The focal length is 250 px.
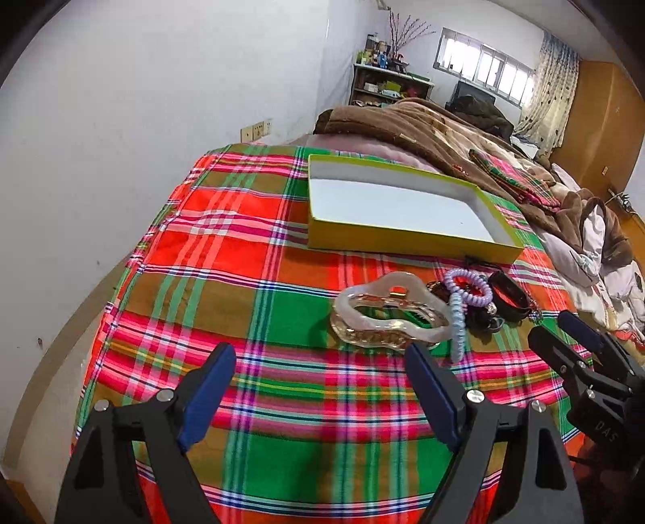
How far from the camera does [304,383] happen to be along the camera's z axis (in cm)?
15.2

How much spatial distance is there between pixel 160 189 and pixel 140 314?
82.2cm

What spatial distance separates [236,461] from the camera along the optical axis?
0.366 feet

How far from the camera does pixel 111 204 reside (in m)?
0.568

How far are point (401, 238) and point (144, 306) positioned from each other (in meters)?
0.234

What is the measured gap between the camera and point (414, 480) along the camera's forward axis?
112mm

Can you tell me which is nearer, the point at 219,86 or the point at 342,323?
the point at 342,323

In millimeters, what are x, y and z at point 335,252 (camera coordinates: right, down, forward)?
(15, -23, 231)

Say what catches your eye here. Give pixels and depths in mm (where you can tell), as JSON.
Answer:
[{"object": "black bracelet", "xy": [510, 296]}, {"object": "brown blanket", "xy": [435, 129], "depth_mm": 678}, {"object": "light blue coil tie", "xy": [457, 322]}, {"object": "shallow yellow box", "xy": [407, 238], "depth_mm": 220}, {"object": "white wall", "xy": [141, 100], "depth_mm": 472}, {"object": "plaid cloth", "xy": [241, 258], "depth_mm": 211}]

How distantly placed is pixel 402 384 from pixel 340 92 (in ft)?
7.338

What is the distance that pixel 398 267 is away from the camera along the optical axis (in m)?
0.231

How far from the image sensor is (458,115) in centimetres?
158.4

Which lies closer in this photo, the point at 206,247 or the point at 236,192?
the point at 206,247

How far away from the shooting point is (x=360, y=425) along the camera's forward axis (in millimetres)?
136

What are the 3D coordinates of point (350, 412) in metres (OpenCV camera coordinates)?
(0.020, 0.086, 0.142)

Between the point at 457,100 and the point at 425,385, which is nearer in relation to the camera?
the point at 425,385

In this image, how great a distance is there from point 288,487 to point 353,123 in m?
0.624

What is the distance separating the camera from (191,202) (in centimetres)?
25.4
